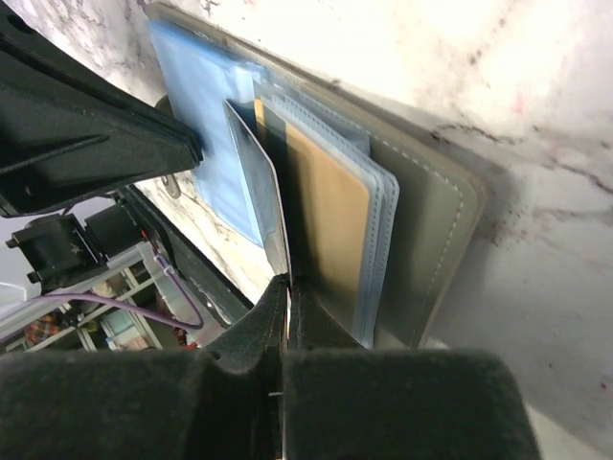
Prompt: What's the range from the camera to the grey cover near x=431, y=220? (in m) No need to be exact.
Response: 0.09

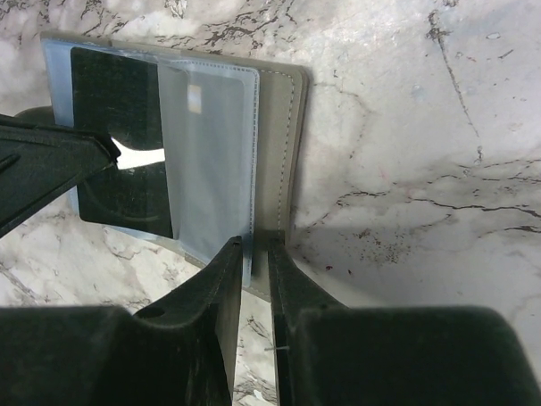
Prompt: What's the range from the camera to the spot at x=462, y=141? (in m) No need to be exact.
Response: 0.10

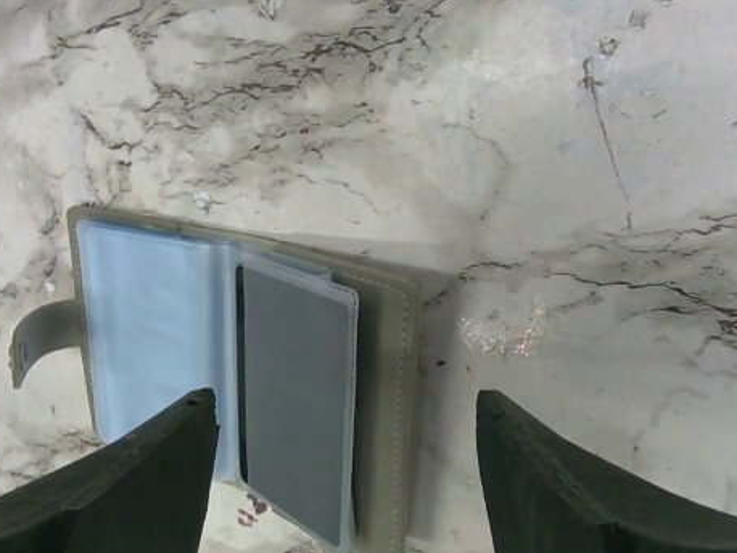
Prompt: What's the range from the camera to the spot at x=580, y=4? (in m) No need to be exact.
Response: 0.16

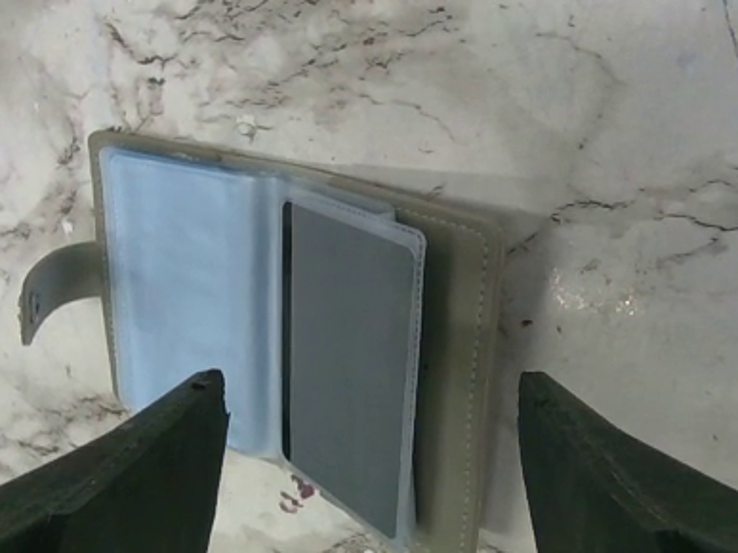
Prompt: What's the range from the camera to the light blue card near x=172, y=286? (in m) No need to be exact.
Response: 0.25

